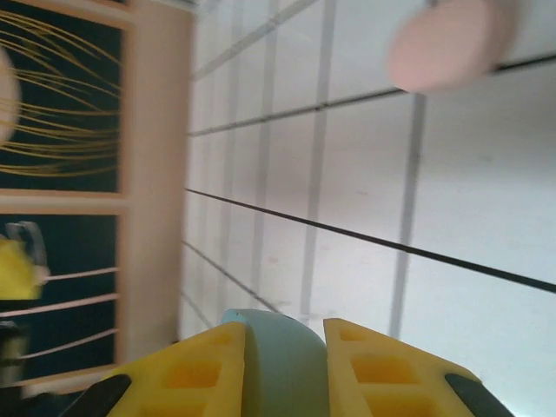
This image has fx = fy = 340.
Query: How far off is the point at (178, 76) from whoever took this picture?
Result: About 27.3 inches
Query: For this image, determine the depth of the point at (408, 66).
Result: About 7.6 inches
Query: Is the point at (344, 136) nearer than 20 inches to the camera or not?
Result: Yes
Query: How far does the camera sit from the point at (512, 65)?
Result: About 6.4 inches
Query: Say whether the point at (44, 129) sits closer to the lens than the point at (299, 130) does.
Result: No
